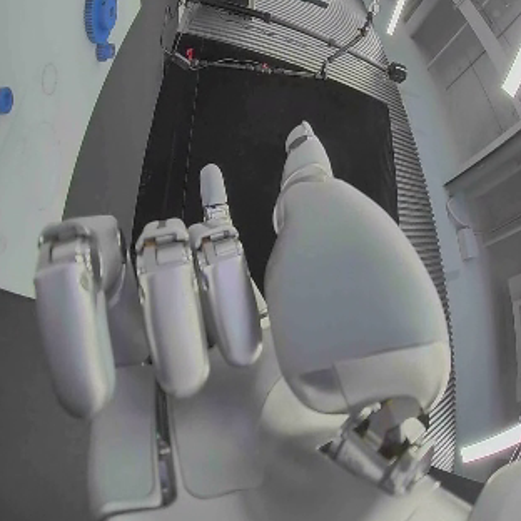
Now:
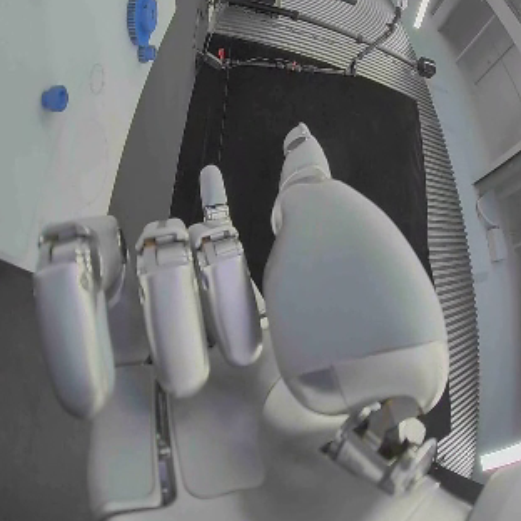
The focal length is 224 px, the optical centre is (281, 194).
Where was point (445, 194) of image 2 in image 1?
[415, 196]
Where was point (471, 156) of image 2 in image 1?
[442, 158]
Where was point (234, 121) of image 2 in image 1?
[203, 123]
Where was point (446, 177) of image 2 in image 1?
[416, 180]
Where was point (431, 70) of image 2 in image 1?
[402, 75]
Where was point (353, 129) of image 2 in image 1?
[323, 132]
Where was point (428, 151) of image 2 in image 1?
[398, 154]
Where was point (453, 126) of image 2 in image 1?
[423, 129]
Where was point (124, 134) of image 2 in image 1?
[80, 136]
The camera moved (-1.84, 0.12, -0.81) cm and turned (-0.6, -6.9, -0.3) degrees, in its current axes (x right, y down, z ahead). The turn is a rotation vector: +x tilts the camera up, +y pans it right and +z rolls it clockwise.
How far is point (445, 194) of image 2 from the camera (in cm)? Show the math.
In image 1: (415, 196)
Lens distortion: too large to triangulate
Depth ≈ 159.9 cm
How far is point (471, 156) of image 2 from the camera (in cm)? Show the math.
In image 1: (442, 158)
Lens distortion: too large to triangulate
Depth ≈ 181.3 cm
